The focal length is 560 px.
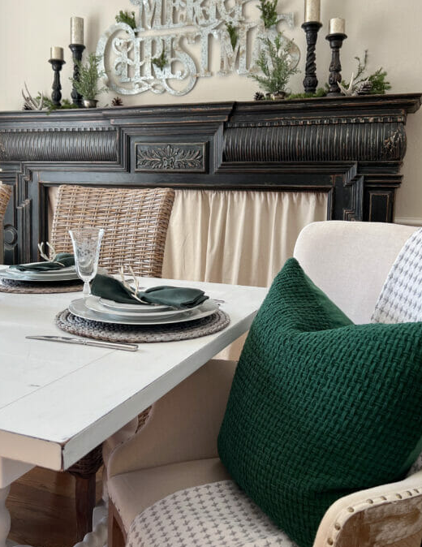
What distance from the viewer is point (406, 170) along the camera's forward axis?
276 centimetres

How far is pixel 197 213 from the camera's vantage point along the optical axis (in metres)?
3.01

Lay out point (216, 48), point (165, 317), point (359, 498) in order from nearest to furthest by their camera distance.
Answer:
point (359, 498) → point (165, 317) → point (216, 48)

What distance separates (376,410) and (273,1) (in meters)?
2.68

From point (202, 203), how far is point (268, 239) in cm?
41

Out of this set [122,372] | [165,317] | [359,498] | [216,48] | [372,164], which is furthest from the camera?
[216,48]

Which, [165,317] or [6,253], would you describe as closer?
[165,317]

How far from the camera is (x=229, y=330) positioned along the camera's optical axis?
110 centimetres

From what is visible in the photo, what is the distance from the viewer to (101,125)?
3.05 meters

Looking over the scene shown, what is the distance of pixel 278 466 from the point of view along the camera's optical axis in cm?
82

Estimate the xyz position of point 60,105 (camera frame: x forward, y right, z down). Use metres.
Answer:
(3.29, -0.90, -1.01)

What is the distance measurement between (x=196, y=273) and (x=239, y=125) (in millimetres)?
821

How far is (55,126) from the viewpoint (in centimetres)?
317

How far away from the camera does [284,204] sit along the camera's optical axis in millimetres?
2818

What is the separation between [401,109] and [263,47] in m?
0.87

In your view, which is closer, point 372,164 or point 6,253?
point 372,164

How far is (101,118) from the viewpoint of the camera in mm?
3052

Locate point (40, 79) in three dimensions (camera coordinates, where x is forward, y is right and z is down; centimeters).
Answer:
(350, -109, -124)

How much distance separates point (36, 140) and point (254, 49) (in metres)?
1.36

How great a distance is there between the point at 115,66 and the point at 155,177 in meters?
0.81

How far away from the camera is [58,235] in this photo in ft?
6.43

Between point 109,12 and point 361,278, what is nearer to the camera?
point 361,278

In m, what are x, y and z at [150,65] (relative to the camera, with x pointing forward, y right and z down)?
(3.18, -0.35, -1.21)
